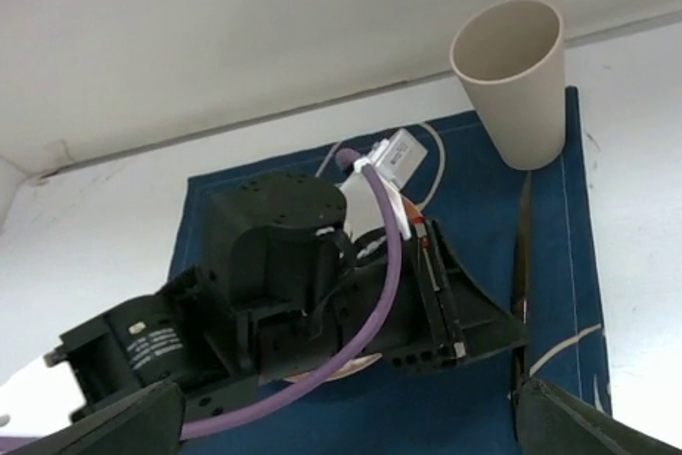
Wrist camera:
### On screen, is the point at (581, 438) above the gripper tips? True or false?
false

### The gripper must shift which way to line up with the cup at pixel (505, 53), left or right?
right

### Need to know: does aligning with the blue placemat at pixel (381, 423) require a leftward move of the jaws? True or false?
false

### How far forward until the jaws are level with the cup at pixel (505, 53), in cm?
39.6

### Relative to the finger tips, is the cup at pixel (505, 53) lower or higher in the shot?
higher

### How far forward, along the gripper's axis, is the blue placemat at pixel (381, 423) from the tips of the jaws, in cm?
16.6

